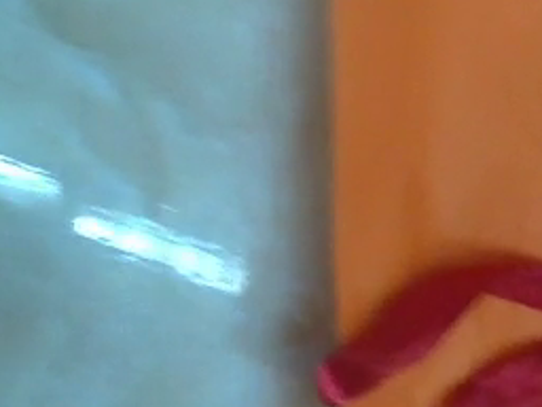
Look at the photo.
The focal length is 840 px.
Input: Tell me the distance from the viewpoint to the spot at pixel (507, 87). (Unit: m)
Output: 0.209
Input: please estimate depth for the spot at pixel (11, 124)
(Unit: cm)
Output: 16.9
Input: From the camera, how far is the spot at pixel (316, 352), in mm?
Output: 216
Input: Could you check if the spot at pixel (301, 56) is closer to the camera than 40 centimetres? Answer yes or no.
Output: Yes.
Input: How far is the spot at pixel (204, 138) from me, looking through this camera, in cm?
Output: 19.0
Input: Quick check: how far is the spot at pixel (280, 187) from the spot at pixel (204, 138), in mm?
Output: 24
